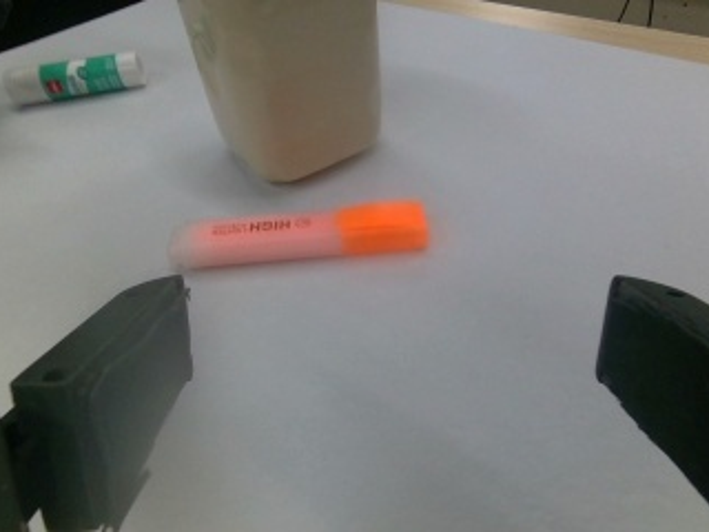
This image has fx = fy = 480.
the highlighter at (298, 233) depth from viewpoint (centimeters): 21.9
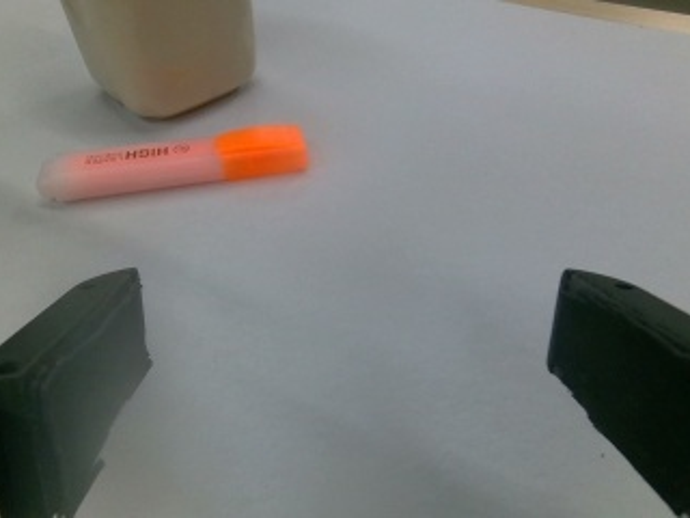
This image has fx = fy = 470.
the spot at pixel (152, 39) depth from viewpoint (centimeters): 21.1
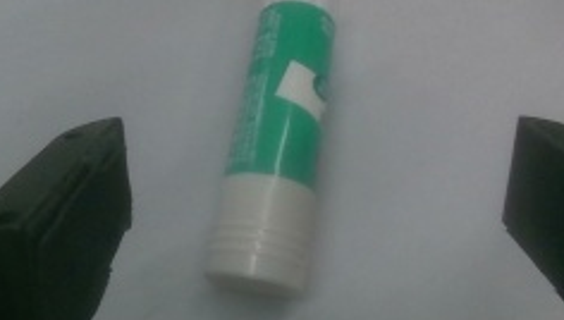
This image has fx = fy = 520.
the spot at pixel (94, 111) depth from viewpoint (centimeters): 16.1
